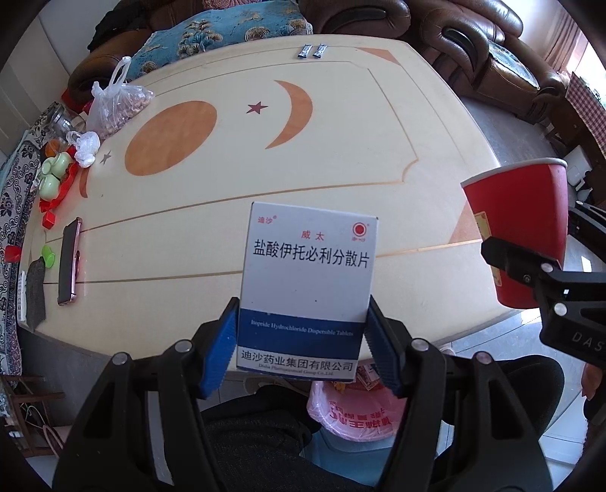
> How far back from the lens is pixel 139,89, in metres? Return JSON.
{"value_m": 0.361}
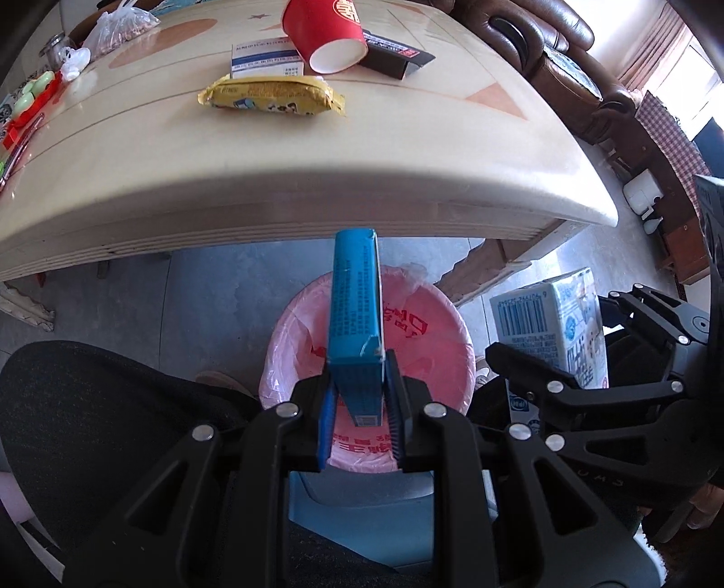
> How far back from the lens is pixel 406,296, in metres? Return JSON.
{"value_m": 0.380}
